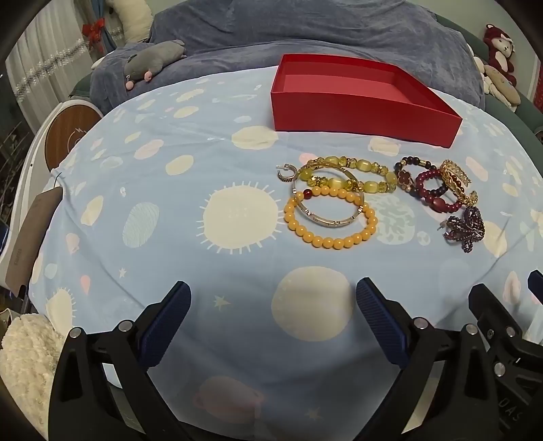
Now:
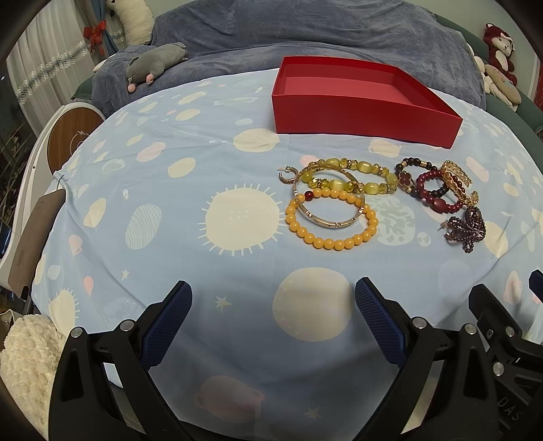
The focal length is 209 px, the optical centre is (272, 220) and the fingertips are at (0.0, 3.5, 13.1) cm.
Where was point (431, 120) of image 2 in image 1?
[431, 119]
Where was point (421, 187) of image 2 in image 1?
[421, 186]
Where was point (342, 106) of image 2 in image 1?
[342, 104]
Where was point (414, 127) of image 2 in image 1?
[414, 126]
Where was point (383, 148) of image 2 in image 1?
[382, 146]
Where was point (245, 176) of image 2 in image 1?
[244, 174]
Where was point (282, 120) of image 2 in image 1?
[281, 117]
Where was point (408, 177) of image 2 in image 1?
[407, 176]
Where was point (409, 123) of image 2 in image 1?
[409, 122]
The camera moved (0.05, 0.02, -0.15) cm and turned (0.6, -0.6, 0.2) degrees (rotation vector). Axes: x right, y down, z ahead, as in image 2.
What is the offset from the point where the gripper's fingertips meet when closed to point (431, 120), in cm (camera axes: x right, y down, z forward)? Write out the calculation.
Same point in image 1: (431, 119)
Lens distortion: too large to triangulate
Estimated depth ~ 16.9 cm
Right of the camera ~ 18.5 cm
Down from the camera ~ -11.6 cm
Offset = (right, down, depth) - fingertips = (18.5, -11.6, 16.9) - (0.0, 3.5, 13.1) = (18.5, -15.1, 3.8) cm
Between the fingers? no
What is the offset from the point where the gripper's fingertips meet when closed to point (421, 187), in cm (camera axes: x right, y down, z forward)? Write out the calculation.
Same point in image 1: (421, 186)
Lens distortion: too large to triangulate
Estimated depth ~ 15.0 cm
Right of the camera ~ 13.3 cm
Down from the camera ~ -3.0 cm
Offset = (right, down, depth) - fingertips = (13.3, -3.0, 15.0) - (0.0, 3.5, 13.1) = (13.3, -6.5, 1.9) cm
Between the fingers? no
